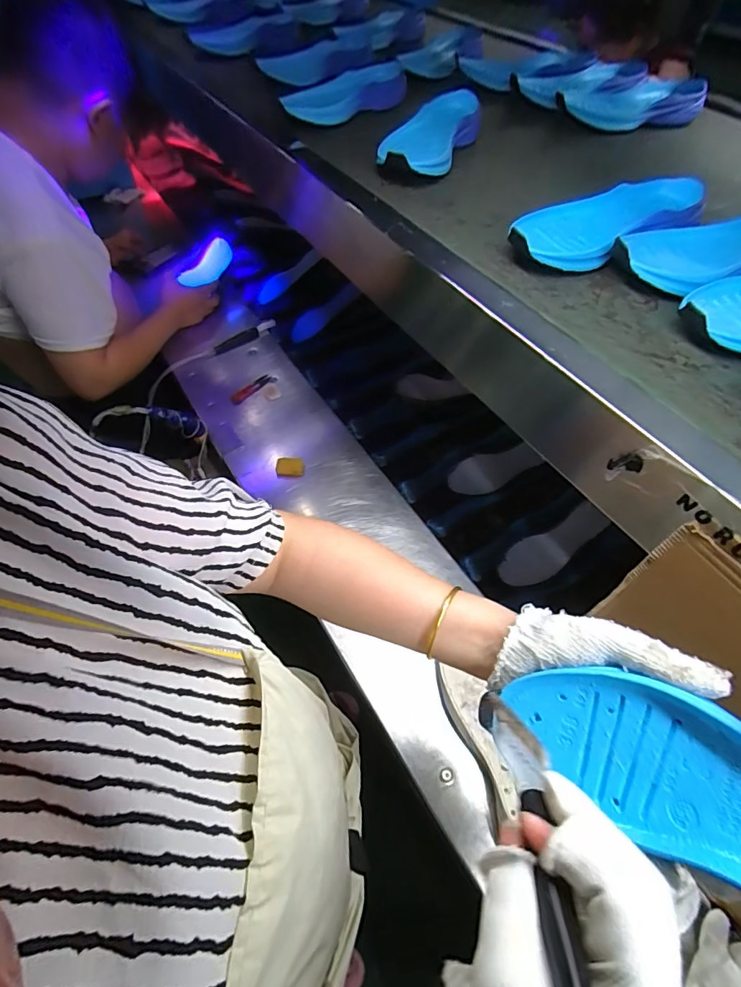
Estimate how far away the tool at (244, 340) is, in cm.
104.0
